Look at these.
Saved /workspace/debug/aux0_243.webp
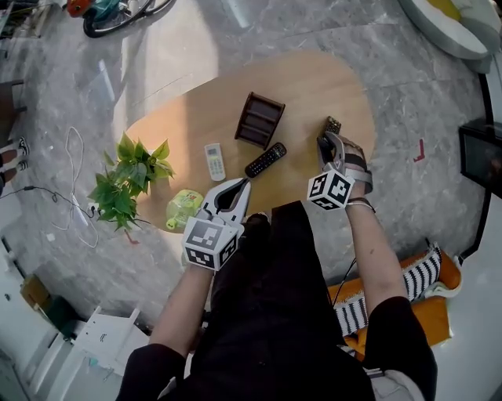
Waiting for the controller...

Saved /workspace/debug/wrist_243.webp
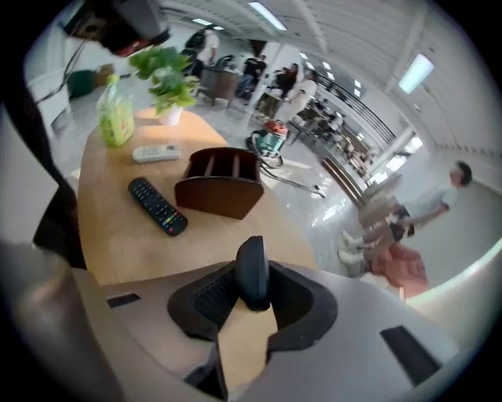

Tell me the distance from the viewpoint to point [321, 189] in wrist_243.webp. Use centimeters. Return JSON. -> {"answer_cm": 182}
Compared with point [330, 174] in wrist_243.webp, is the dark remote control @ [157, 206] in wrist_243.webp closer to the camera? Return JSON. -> {"answer": true}
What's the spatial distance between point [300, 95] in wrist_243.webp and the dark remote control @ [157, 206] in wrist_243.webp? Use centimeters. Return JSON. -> {"answer_cm": 253}
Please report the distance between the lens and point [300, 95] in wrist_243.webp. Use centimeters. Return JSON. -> {"answer_cm": 156}
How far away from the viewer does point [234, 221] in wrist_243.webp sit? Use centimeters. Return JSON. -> {"answer_cm": 28}
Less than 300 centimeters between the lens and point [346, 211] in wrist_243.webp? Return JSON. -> {"answer": true}
